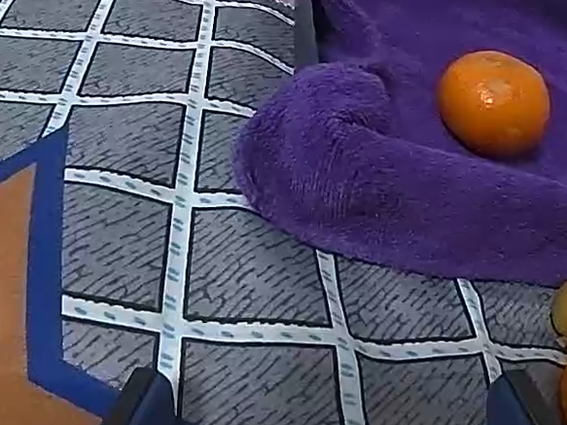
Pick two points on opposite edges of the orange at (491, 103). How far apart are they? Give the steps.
Actual size ≈ 4.2 cm
Endpoints: (437, 85), (546, 122)
Apparent size = sqrt((546 - 437)^2 + (122 - 85)^2) = 115 px
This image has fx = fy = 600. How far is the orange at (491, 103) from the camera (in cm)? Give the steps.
Depth = focal length * actual size / apparent size = 600 * 4.2 / 115 = 21.9 cm
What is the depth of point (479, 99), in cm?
20.1
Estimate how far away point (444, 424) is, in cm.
13.9
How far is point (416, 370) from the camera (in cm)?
14.9
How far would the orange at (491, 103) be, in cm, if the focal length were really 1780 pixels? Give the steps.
Depth = focal length * actual size / apparent size = 1780 * 4.2 / 115 = 65.0 cm
